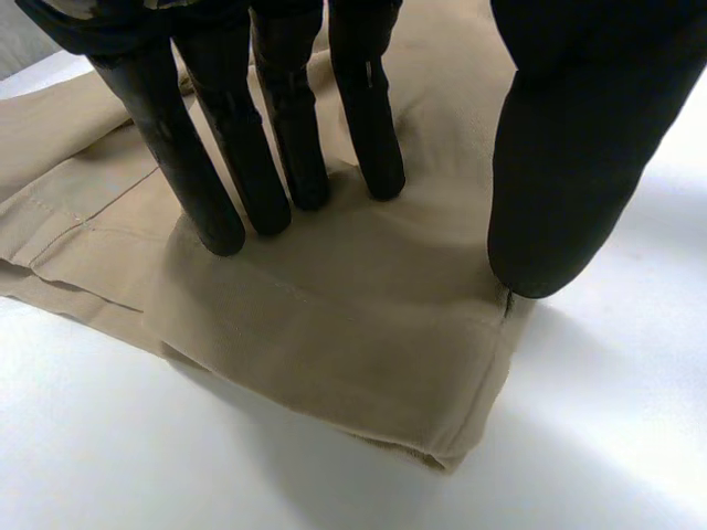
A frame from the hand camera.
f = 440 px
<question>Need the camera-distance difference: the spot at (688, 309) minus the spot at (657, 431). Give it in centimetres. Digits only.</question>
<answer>3.1</answer>
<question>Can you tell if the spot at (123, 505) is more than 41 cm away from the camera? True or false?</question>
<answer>False.</answer>
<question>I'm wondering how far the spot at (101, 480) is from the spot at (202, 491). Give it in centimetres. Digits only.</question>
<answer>5.1</answer>
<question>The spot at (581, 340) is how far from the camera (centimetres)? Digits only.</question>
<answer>20.1</answer>
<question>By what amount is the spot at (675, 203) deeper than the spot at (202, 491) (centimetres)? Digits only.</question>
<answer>6.0</answer>
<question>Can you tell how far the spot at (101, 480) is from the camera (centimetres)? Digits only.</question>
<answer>19.8</answer>
